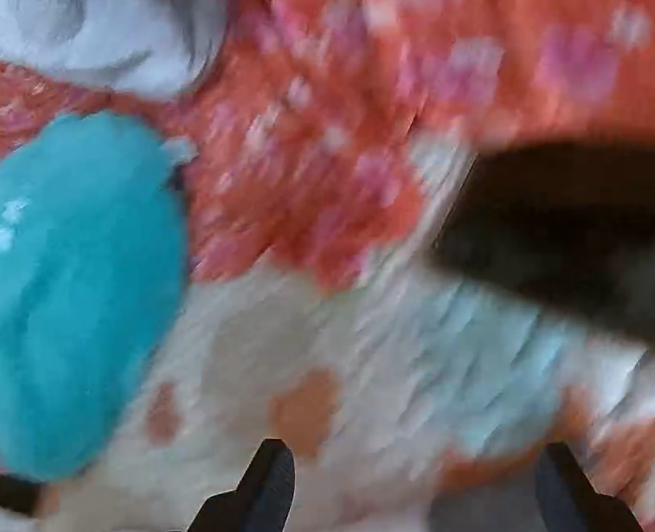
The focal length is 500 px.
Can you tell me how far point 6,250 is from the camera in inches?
13.13

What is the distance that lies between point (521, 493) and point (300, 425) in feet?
0.48

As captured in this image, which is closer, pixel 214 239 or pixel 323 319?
pixel 323 319

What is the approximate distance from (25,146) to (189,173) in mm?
169

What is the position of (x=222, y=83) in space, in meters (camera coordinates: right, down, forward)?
(-0.074, -0.124, 0.316)

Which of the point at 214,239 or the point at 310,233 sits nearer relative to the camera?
the point at 310,233

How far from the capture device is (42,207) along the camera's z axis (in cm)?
33.3

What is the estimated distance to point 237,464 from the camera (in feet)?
1.03

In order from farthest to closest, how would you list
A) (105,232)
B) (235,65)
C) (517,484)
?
(105,232)
(235,65)
(517,484)

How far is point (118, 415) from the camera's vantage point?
39.1cm

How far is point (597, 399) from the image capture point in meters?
0.17

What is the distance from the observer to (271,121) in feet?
1.01

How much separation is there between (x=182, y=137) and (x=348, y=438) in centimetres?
26.1

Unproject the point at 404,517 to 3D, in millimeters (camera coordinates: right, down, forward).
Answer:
(33, 118, 209)

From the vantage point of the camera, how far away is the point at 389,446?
235 millimetres

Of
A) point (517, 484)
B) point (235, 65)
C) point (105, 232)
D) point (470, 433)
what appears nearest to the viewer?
point (517, 484)

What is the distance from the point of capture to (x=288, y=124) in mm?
294

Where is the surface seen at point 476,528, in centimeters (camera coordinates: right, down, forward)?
(6.1, 11.1, 18.1)

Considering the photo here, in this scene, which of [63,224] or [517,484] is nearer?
[517,484]

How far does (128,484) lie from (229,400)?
0.523 feet

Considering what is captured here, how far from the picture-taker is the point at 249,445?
312 millimetres

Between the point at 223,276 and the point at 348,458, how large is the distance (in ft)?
0.63

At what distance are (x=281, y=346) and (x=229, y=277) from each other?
0.292ft
